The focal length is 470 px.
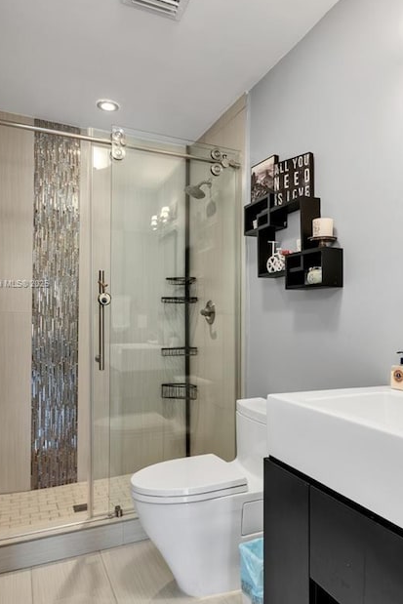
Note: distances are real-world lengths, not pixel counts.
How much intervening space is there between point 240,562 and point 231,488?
0.32m

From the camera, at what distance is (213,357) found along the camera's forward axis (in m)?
2.72

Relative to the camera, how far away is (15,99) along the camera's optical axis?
2829 millimetres

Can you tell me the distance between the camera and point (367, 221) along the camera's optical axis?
170cm

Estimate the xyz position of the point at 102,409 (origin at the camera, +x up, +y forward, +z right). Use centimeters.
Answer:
(-57, 254, -52)

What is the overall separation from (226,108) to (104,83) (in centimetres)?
75

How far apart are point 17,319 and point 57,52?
1621mm

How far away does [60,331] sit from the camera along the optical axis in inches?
125

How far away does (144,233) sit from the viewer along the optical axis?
102 inches

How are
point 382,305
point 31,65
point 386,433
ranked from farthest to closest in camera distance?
point 31,65
point 382,305
point 386,433

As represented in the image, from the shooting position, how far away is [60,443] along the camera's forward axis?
3.18 meters

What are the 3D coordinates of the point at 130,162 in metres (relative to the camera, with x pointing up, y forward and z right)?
(0.76, 2.53, -0.38)

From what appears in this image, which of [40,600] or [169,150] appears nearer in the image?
[40,600]

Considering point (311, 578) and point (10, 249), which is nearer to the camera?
point (311, 578)

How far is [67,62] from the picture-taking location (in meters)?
2.39

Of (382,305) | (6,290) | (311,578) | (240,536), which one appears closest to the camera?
(311,578)

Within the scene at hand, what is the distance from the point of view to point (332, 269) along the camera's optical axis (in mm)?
1825

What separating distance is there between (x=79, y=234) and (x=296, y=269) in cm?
177

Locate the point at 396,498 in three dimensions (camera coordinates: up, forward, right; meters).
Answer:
(-0.37, 0.88, 0.38)

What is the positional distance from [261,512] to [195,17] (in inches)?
84.3

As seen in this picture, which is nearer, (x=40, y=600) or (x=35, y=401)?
(x=40, y=600)

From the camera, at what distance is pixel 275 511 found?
1323 mm

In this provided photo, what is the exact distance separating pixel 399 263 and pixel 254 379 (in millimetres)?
1213
